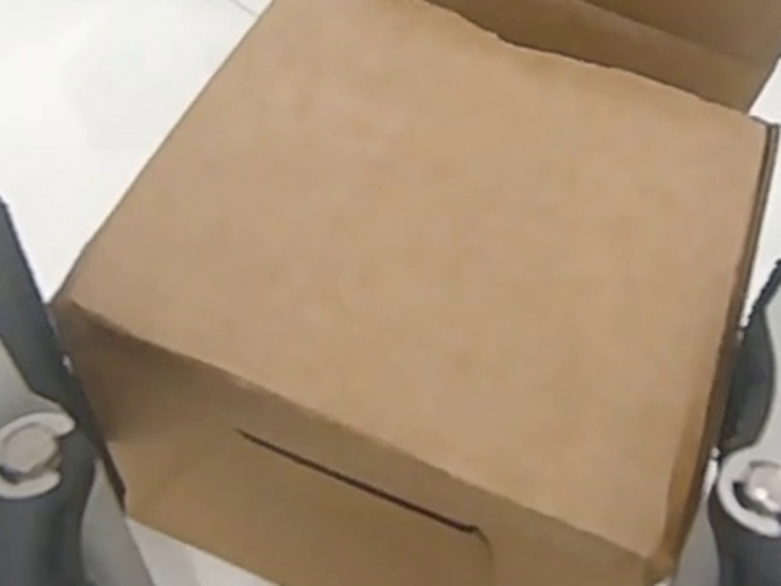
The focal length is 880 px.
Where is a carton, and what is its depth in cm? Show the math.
Pixel: (428, 248)
Edges: (181, 122), (724, 364)
Span in pixels = √((724 − 181)² + (364 − 122)²) = 594 px
True span ≈ 7.7 cm
Depth = focal length × true span ÷ span in pixels = 880 × 7.7 ÷ 594 = 11.4 cm
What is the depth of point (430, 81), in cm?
12.5
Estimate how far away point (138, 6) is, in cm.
24.5
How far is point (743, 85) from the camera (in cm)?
13.2
